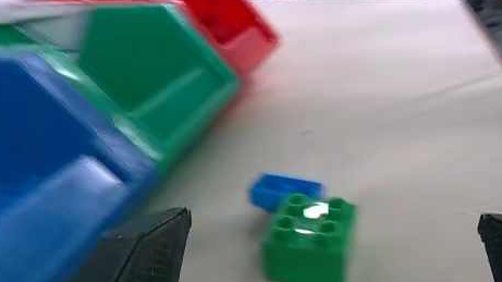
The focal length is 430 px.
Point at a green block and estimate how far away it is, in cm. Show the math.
Position in the image: (309, 237)
Endpoints: (266, 234), (351, 246)
Size in the image = √((351 - 266)² + (246 - 234)²) = 86 px
Real size ≈ 3.4 cm
Depth = focal length · real size / size in the image = 430 · 3.4 / 86 = 17.0 cm
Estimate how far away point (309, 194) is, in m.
0.201
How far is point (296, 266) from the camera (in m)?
0.167
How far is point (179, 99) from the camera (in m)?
0.235
